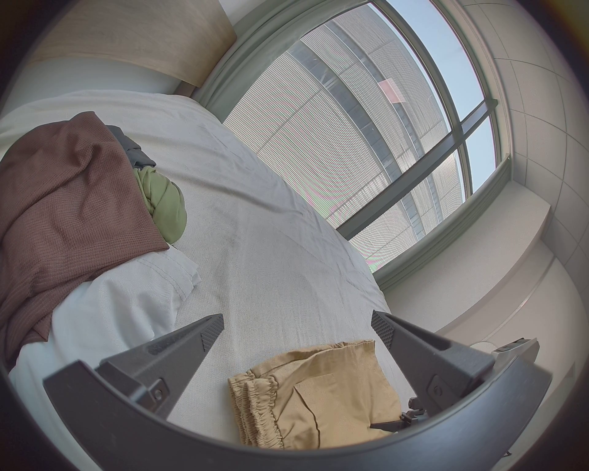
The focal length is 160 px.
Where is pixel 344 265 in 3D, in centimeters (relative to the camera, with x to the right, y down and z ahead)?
(26.8, 15.3, 81.8)

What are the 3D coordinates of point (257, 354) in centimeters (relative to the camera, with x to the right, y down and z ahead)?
(-5.3, 16.7, 19.0)

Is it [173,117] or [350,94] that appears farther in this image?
[350,94]

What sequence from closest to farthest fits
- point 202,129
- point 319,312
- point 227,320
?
point 227,320 < point 319,312 < point 202,129

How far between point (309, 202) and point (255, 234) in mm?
996

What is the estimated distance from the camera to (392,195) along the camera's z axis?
124.9 centimetres

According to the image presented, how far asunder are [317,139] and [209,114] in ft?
2.404

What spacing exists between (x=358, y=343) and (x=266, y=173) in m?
0.842

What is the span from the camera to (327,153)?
3.615ft

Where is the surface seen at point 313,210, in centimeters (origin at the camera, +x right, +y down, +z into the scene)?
(13.4, -18.0, 111.1)

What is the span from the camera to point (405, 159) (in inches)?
45.43

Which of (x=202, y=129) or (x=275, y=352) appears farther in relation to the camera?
(x=202, y=129)

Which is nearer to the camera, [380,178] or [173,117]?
[173,117]

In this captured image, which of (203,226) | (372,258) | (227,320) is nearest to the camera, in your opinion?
(227,320)

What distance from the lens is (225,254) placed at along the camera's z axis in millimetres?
269

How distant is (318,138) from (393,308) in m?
1.986

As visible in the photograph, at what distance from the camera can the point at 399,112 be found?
0.920 meters

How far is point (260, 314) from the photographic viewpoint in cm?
24.4

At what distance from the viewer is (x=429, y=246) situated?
1.482m

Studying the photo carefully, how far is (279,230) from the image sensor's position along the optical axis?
0.484 meters

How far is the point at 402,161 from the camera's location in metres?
1.164

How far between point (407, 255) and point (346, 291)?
1.441m

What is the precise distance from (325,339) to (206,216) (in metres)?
0.362
